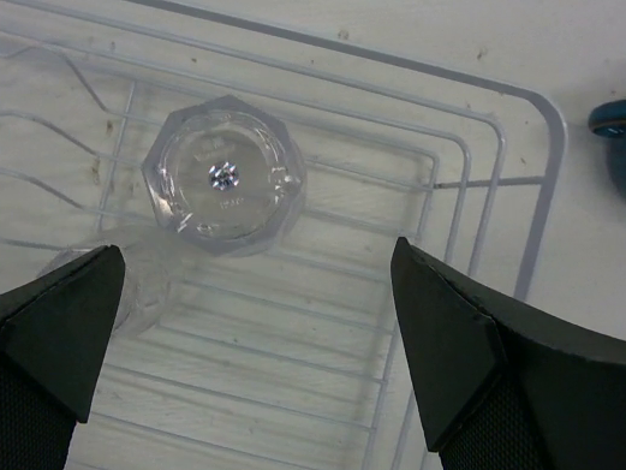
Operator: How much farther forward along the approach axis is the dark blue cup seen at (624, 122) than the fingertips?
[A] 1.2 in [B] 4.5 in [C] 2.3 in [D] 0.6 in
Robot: B
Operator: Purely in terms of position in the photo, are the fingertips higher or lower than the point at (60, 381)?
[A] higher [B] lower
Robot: A
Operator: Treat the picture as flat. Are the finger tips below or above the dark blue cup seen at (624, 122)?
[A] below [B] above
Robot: A
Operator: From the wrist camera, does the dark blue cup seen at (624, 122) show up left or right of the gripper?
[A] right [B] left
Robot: A
